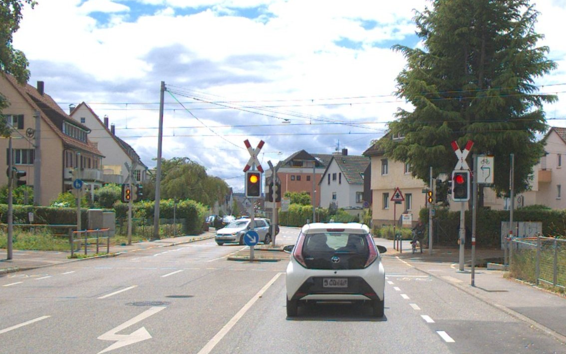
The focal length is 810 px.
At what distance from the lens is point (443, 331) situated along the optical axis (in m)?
11.1

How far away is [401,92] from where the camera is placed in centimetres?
4273

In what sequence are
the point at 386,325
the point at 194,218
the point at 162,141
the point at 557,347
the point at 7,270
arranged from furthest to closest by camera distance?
1. the point at 194,218
2. the point at 162,141
3. the point at 7,270
4. the point at 386,325
5. the point at 557,347

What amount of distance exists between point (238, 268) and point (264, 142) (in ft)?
21.7

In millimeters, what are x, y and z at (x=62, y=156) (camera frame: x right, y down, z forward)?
(-18235, -1608, 68967)

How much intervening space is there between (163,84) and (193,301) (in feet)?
134

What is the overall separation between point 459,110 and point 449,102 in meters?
1.33

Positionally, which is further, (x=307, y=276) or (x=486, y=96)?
(x=486, y=96)

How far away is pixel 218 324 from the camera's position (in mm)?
11951

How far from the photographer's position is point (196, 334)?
10819 millimetres

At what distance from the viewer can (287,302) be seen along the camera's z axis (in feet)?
50.3

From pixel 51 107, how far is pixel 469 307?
71.4m

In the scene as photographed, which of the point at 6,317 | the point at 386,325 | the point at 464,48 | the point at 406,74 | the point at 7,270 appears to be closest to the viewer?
the point at 386,325

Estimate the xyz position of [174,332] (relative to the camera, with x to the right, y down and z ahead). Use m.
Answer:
(-1.49, 2.04, 11.15)

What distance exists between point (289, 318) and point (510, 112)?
30221mm

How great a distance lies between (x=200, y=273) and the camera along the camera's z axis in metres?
23.4

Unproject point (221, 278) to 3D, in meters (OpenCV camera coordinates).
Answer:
(-1.62, 2.56, 21.40)

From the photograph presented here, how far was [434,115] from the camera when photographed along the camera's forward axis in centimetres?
3837

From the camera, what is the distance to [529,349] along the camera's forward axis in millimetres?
9619

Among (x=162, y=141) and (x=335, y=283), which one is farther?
(x=162, y=141)

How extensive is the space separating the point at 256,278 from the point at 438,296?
6.31 metres

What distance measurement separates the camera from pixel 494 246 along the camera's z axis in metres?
40.2

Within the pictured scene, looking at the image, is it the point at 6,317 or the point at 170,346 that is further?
the point at 6,317
